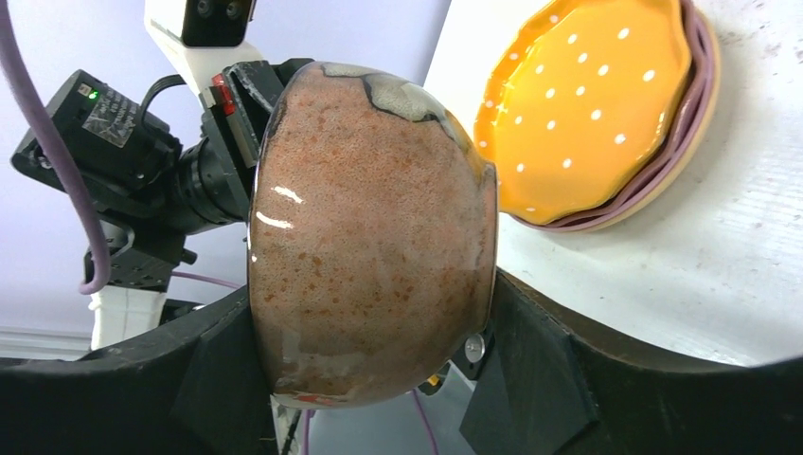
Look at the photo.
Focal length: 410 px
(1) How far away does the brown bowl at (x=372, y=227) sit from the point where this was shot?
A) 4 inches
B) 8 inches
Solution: A
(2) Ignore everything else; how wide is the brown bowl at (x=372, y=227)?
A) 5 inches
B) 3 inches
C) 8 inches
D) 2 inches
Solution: B
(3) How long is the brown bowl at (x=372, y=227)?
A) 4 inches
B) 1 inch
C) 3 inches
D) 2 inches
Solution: A
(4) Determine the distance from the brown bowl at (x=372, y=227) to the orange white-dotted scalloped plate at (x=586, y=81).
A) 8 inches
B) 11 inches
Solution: B
